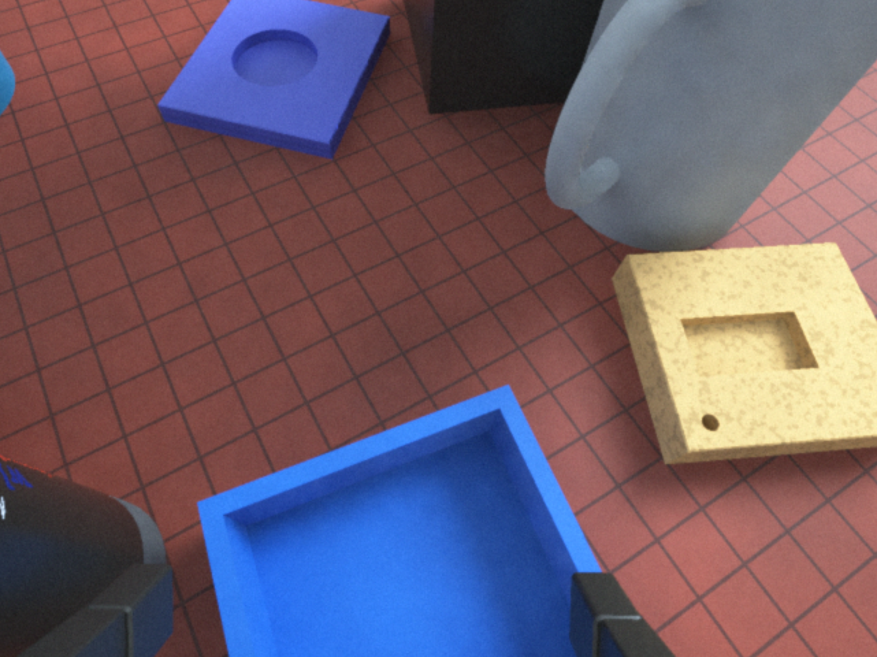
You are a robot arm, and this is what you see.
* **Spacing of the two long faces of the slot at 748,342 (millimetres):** 20 mm
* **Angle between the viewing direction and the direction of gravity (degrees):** 27°
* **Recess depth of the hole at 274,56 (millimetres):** 5 mm
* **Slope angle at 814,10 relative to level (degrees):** 90°
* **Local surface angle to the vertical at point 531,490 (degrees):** 1°
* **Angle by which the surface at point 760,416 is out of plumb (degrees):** 90°
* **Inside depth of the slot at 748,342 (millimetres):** 6 mm
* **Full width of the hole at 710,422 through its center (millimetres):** 5 mm
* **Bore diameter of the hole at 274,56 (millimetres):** 37 mm
